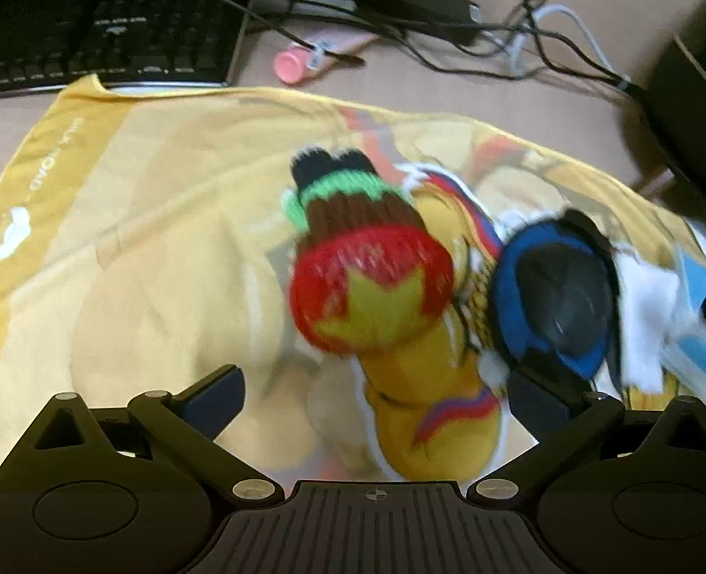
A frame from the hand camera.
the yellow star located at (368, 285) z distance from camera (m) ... 0.166
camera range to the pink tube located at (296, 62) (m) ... 0.274
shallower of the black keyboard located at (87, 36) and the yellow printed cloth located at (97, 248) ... yellow printed cloth
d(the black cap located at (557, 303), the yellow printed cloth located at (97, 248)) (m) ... 0.273
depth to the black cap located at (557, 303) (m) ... 0.225
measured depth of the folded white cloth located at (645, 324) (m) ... 0.236
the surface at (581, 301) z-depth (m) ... 0.226
